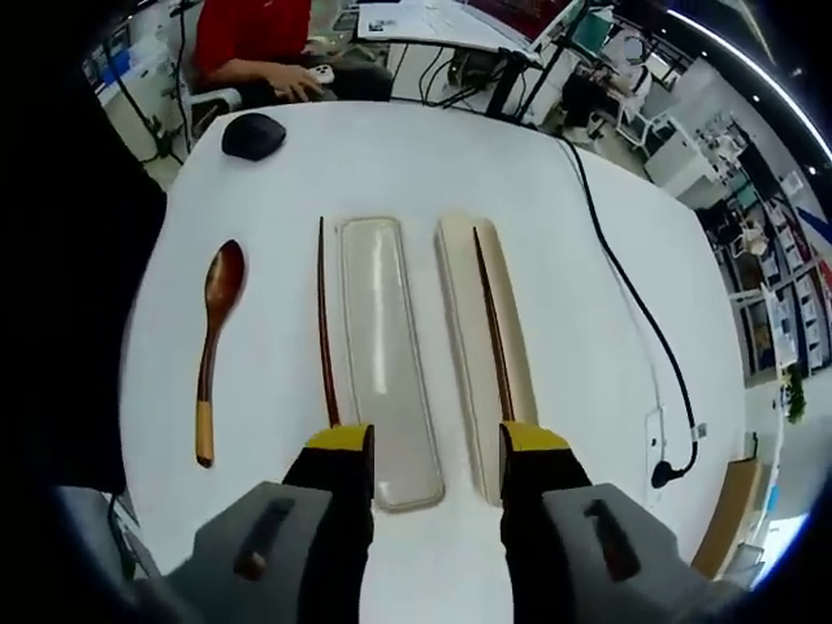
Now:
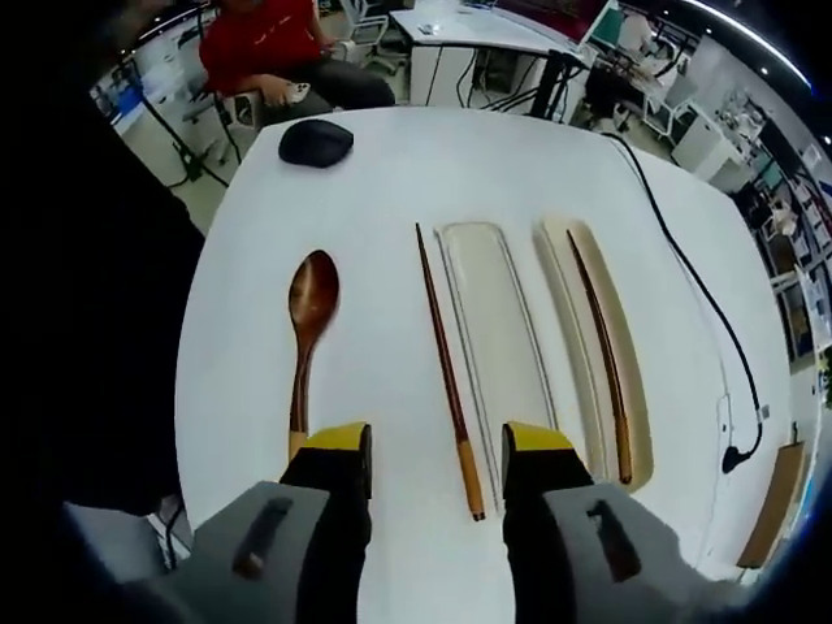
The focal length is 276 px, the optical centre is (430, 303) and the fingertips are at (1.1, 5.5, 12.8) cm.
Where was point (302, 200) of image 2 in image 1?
[231, 192]
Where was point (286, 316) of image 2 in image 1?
[202, 298]
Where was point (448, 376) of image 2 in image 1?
[325, 365]
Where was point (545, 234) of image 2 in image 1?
[440, 231]
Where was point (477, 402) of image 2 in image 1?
[352, 393]
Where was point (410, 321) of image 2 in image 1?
[300, 310]
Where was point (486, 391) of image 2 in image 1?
[363, 385]
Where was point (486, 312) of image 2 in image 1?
[370, 306]
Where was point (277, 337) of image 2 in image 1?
[191, 316]
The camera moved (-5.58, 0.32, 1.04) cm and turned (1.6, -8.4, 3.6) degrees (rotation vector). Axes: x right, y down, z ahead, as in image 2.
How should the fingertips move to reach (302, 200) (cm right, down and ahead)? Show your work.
Same point in image 1: (231, 192)
Lens distortion: too large to triangulate
Depth by eye ≈ 23.8 cm
Right of the camera ≈ -12.7 cm
Down from the camera ≈ -10.2 cm
Offset = (right, down, depth) − fingertips = (-12.7, -10.2, 23.8) − (1.1, 5.5, 12.8) = (-13.8, -15.7, 11.0) cm
Would closing now pinch that exact spot? no
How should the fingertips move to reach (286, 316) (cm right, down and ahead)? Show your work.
Same point in image 1: (202, 298)
Lens distortion: too large to triangulate
Depth by eye ≈ 19.2 cm
Right of the camera ≈ -11.1 cm
Down from the camera ≈ 1.0 cm
Offset = (right, down, depth) − fingertips = (-11.1, 1.0, 19.2) − (1.1, 5.5, 12.8) = (-12.2, -4.5, 6.4) cm
Would closing now pinch that exact spot? no
